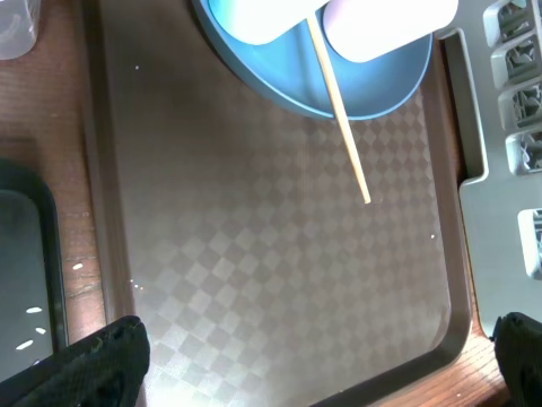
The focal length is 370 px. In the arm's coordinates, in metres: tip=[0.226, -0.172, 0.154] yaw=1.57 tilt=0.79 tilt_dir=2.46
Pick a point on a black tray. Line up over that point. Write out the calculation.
Black tray: pixel (8, 276)
Where the gripper would land: (179, 285)
Error right in the picture ≈ -0.084 m
Error up in the picture ≈ 0.007 m
Picture right, in the arm's axes = (cos(yaw), sin(yaw)) = (cos(1.57), sin(1.57)) = (0.001, 1.000)
Picture up, in the arm's axes = (-sin(yaw), cos(yaw)) = (-1.000, 0.001)
Move = error right × picture right + error up × picture up = -0.084 × (0.001, 1.000) + 0.007 × (-1.000, 0.001) = (-0.007, -0.084) m
Target = tip + move = (0.226, -0.172) + (-0.007, -0.084) = (0.219, -0.256) m
Distance to move = √((-0.007)² + (-0.084)²) = 0.084 m
Lined up to begin with (within 0.02 m)? 0.084 ≥ 0.02, so no
